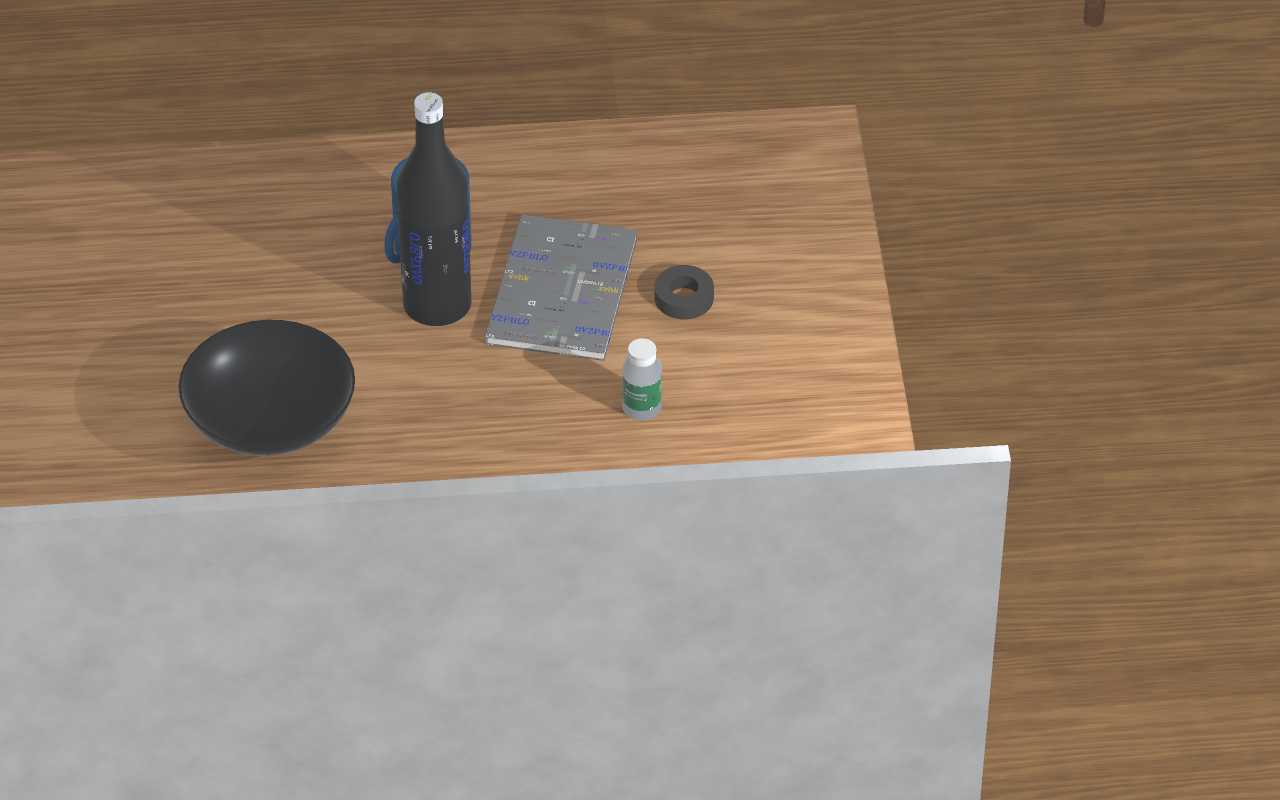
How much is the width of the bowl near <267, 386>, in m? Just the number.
0.19

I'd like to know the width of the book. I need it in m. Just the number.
0.14

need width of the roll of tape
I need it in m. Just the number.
0.07

